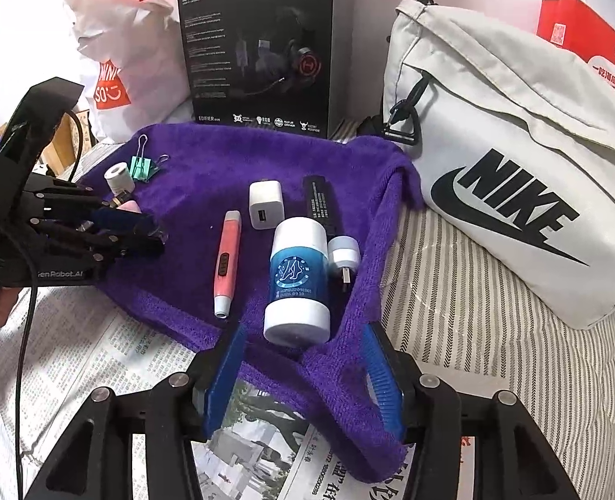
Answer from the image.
Input: depth of point (96, 227)
Give it in millimeters. Say it as you would aloud.
Output: One hundred eighty millimetres
Input: Along the viewing direction, how far away is point (187, 425) (millimeters)? Say it as you would aloud.
Output: Fifty-nine millimetres
Input: Quick one: depth of point (462, 390) (millimeters)? Say it as you would aloud.
Output: One hundred twenty-seven millimetres
Input: Which is the more distant of point (389, 333) and point (117, 154)?
Output: Point (117, 154)
Input: what depth is point (522, 210) at
Give it in millimeters. Say it as you would aloud.
Output: One hundred fifty-two millimetres
Input: For this image, determine the depth of point (325, 480). Give it in millimeters. Say it as you would aloud.
Output: One hundred six millimetres
